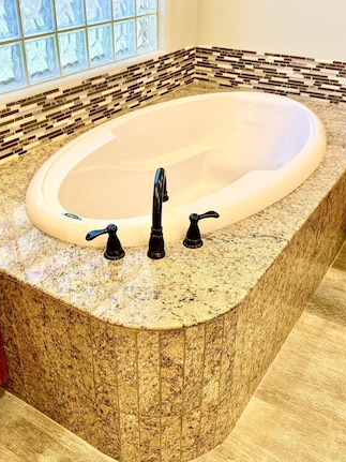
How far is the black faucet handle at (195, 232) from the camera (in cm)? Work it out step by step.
Edge pixels: (209, 210), (187, 248)
Real size ≈ 12.8 cm
Size in pixels = √((209 − 187)² + (248 − 210)²) = 44 px
Focal length ≈ 500 px
Depth = focal length × real size / size in pixels = 500 × 12.8 / 44 = 145.5 cm
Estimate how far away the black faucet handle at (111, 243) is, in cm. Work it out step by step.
Edge pixels: (108, 224), (119, 259)
Real size ≈ 10.3 cm
Size in pixels = √((119 − 108)² + (259 − 224)²) = 37 px
Depth = focal length × real size / size in pixels = 500 × 10.3 / 37 = 139.2 cm
